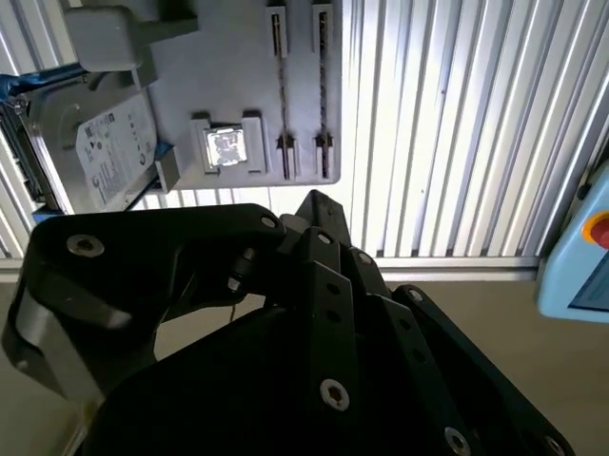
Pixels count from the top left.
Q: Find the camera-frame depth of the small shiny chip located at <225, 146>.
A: 347 mm
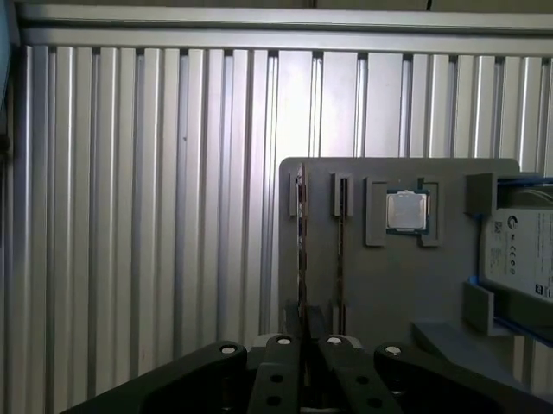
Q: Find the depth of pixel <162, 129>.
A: 302 mm
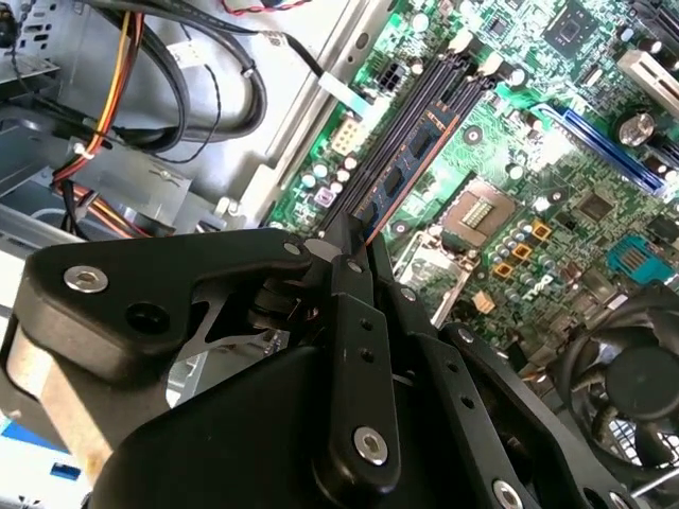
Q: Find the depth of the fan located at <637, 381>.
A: 238 mm
